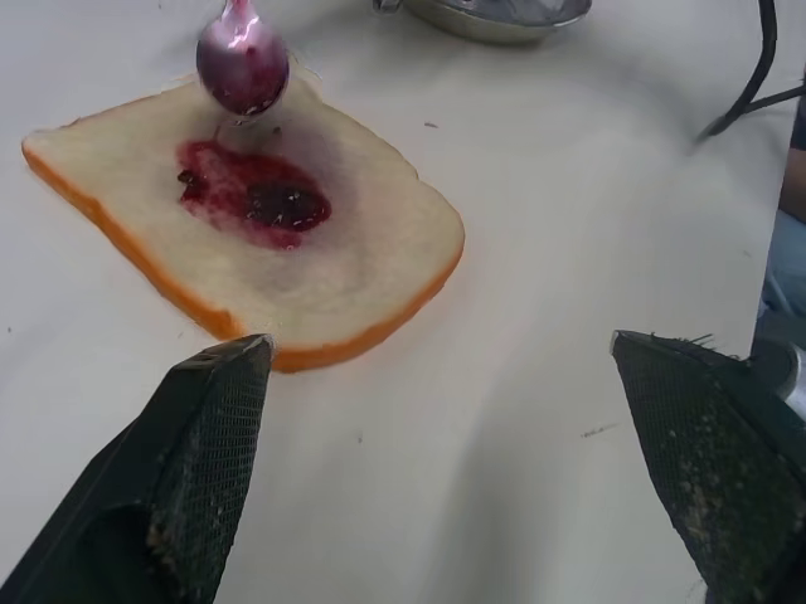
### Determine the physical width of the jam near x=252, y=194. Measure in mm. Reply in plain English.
The span of the jam near x=252, y=194 from edge to edge is 52 millimeters.

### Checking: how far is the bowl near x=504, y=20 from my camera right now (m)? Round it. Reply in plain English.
Relative to the camera, the bowl near x=504, y=20 sits at a depth of 0.27 meters.

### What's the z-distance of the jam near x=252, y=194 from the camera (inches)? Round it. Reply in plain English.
In this image, the depth of the jam near x=252, y=194 is roughly 7 inches.

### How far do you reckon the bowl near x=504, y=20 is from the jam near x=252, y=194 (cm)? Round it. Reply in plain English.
The 3D distance between the bowl near x=504, y=20 and the jam near x=252, y=194 comes to 19 centimeters.

